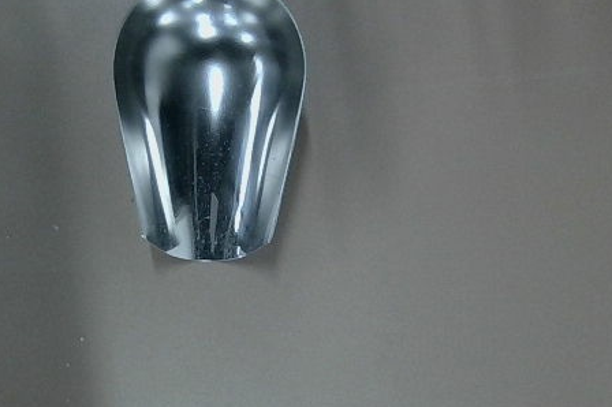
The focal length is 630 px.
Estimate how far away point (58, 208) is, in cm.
35.0
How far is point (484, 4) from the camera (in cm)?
35.5
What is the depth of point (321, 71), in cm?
35.4
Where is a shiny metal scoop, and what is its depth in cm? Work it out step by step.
Position in the image: (208, 124)
Opposite edges: (115, 90), (303, 90)
Apparent size = 303 - 115 = 188 px
Real size ≈ 9.4 cm
Depth = focal length · real size / apparent size = 630 · 9.4 / 188 = 31.5 cm
